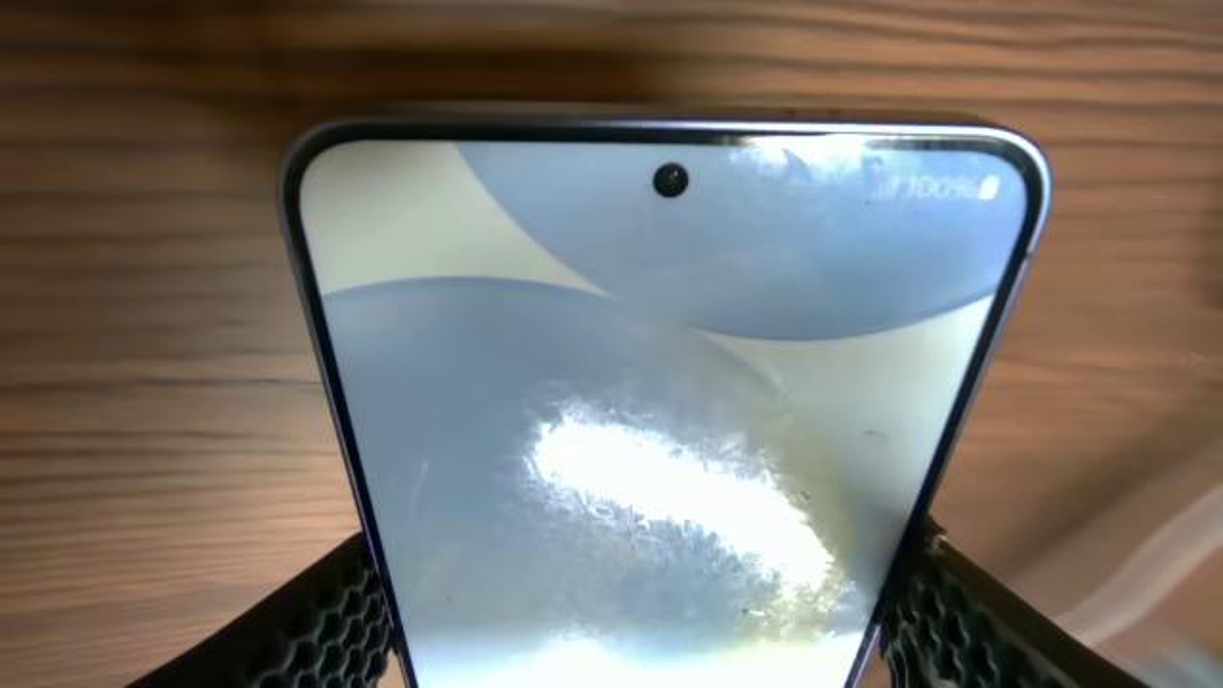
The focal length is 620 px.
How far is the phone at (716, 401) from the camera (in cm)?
7.0
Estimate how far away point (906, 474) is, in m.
0.075
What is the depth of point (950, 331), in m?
0.065
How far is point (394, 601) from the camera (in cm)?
7.0
